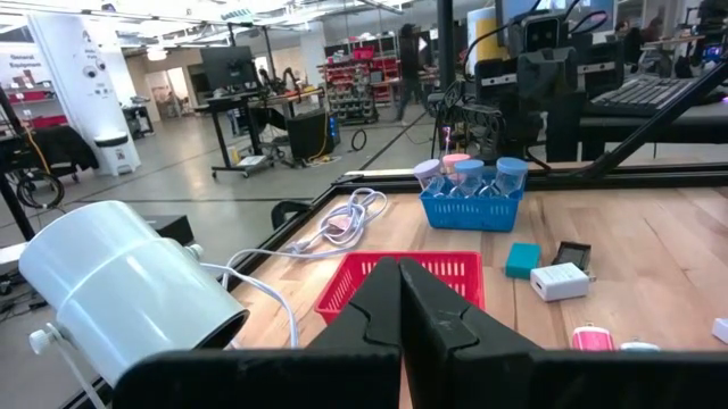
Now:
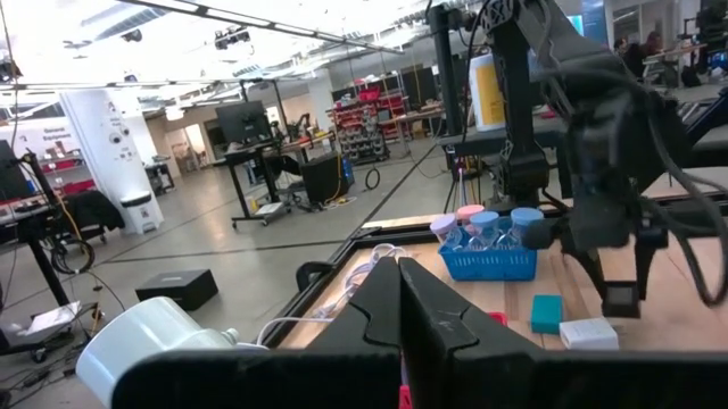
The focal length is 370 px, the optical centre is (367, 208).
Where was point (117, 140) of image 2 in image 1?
[92, 74]
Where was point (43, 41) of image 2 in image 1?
out of view
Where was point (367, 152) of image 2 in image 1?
[356, 114]
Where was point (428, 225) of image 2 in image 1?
[411, 173]
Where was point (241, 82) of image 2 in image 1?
[230, 26]
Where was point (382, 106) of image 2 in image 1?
[376, 66]
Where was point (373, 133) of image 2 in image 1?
[364, 94]
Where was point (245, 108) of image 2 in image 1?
[232, 52]
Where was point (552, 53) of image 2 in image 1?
moved
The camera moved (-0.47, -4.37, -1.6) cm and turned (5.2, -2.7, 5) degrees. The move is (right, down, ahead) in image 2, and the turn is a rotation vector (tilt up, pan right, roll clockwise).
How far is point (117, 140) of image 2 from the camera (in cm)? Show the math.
In image 1: (92, 74)
Lens distortion: small
Without the rotation = (92, 74) rotated by (-5.2, 2.7, -5) degrees = (116, 137)
Parallax in y = 137 - 140 = -3 px, too small to triangulate
Depth by eye: about 458.3 cm
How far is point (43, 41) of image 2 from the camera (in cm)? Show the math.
In image 1: out of view, so can't triangulate
Depth by eye: about 431.2 cm
